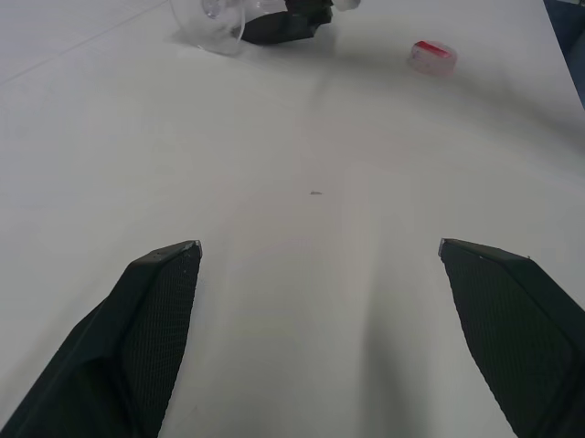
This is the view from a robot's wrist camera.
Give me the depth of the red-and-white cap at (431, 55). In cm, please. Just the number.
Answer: 31.3
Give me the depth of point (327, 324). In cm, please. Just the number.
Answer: 14.6
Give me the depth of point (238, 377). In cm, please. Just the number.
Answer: 12.3
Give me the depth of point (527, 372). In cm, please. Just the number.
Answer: 6.6
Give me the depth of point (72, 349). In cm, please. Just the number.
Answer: 5.9
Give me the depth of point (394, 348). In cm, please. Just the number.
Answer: 14.2
